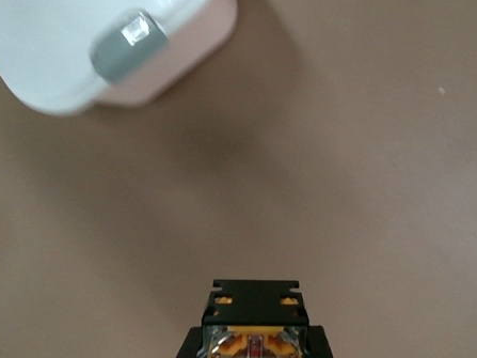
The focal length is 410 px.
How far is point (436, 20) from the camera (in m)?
0.44
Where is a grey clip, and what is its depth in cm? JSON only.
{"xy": [132, 45], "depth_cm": 34.3}
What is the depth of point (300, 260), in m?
0.48
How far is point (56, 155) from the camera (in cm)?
54.4
